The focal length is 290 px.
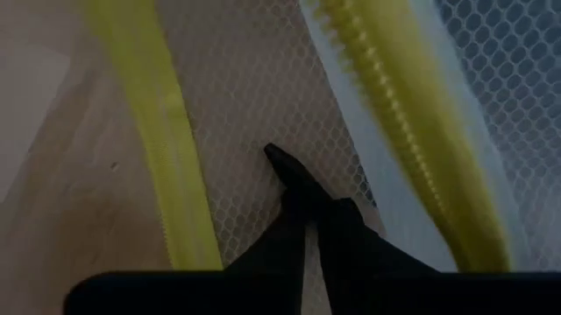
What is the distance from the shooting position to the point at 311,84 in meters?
0.10

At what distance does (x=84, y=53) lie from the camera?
8.4 cm

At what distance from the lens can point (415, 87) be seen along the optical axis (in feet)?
0.32

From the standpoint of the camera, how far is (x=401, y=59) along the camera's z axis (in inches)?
3.75

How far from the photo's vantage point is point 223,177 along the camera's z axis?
96 millimetres

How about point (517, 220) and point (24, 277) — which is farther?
point (517, 220)

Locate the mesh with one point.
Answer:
[254, 131]

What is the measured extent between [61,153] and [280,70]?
72 millimetres

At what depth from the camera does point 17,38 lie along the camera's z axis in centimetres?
7.8

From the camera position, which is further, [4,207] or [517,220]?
[517,220]

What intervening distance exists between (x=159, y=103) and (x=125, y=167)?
23mm

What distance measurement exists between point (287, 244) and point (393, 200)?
0.189ft

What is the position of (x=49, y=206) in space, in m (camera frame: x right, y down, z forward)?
(-0.069, 0.014, 0.083)

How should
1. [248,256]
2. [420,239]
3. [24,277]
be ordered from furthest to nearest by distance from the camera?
[420,239], [24,277], [248,256]

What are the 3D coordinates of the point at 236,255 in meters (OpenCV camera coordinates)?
(-0.016, 0.033, 0.098)

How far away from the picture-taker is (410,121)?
0.10m

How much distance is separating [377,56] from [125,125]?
3.36 inches

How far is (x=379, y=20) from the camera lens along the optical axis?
0.09 metres
